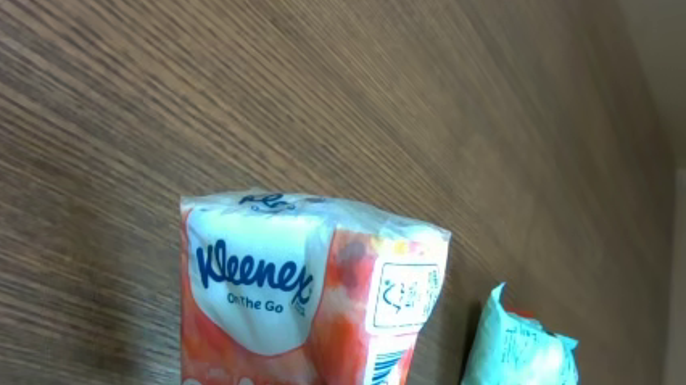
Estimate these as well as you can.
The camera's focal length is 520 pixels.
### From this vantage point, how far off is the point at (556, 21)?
Maybe 40.4 centimeters.

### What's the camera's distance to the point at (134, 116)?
Somewhere near 14.6 centimeters.

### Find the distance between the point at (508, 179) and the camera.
It's 32.5 centimeters away.

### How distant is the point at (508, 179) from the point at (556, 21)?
My estimate is 15.7 centimeters.

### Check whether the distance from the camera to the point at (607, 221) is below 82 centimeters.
yes

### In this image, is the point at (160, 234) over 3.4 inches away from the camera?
yes

